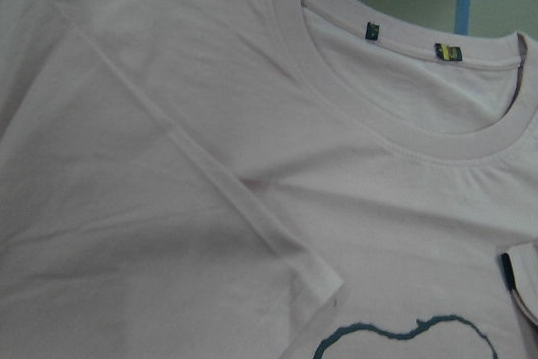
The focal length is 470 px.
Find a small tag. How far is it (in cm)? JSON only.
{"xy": [447, 53], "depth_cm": 29.5}
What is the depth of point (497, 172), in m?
0.28
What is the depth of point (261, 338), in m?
0.21
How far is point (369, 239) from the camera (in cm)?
24.4
